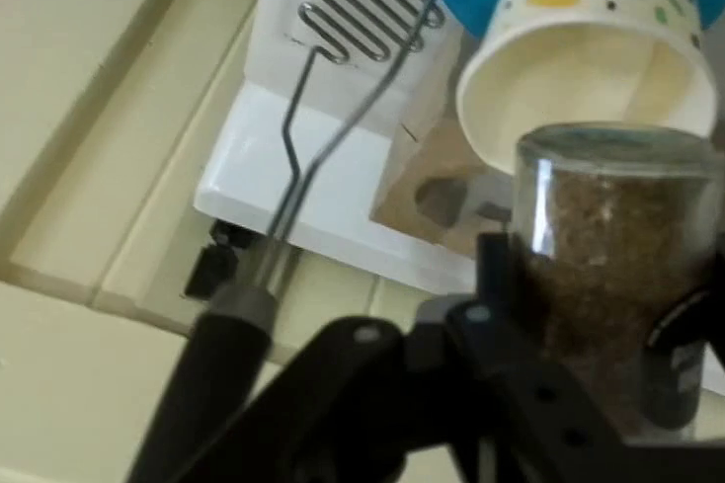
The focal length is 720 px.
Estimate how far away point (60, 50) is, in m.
0.500
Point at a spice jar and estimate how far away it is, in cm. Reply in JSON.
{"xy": [618, 182], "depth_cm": 13.5}
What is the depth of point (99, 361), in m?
0.414
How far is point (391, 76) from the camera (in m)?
0.393
